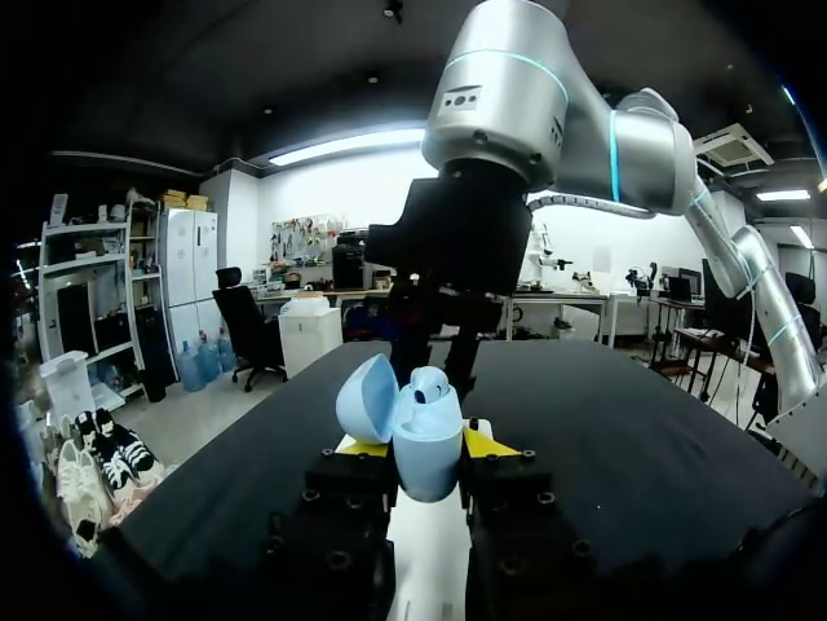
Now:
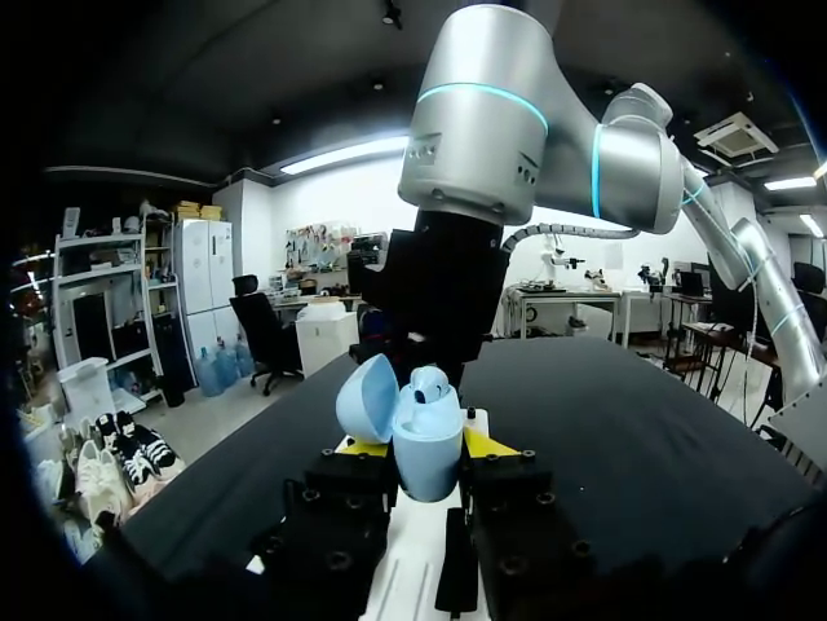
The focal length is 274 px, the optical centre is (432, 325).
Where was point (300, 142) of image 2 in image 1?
[291, 134]
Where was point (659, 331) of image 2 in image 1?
[645, 335]
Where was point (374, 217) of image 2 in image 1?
[361, 210]
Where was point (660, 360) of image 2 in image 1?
[646, 363]
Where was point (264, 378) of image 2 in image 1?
[245, 373]
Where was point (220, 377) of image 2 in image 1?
[201, 371]
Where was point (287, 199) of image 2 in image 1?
[274, 191]
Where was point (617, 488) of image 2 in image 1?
[633, 504]
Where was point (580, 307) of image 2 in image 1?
[566, 308]
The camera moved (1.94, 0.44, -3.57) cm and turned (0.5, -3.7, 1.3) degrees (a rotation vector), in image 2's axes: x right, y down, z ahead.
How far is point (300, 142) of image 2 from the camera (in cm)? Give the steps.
Same point in image 1: (291, 134)
Lens distortion: too large to triangulate
Depth by eye: about 255.6 cm
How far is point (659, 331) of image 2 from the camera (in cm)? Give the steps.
Same point in image 1: (645, 335)
Lens distortion: too large to triangulate
Depth by eye: about 284.4 cm
